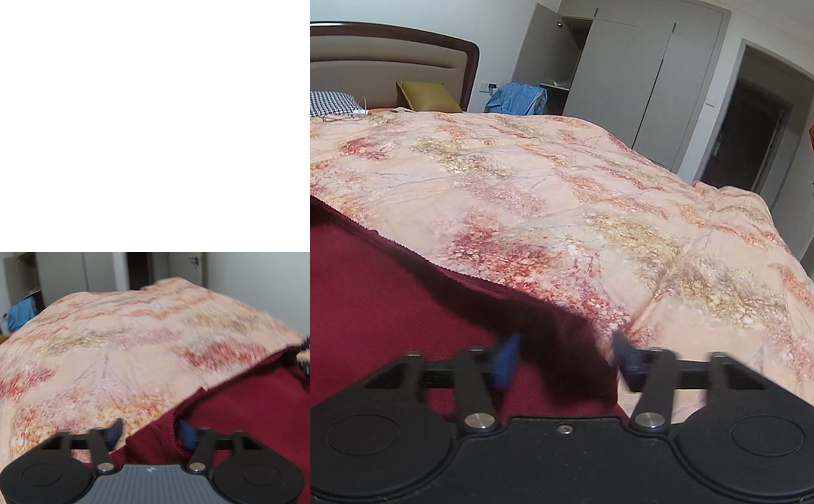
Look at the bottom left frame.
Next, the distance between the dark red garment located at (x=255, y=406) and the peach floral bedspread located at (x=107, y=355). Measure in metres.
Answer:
0.320 m.
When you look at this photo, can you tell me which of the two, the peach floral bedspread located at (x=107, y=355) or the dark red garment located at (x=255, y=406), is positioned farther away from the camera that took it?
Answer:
The peach floral bedspread.
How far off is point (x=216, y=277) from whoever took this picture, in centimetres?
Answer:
196.3 cm.
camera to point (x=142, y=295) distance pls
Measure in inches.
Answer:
40.6 in.
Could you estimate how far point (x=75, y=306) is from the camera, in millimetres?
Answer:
1055 mm.
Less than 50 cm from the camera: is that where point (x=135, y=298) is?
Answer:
No.
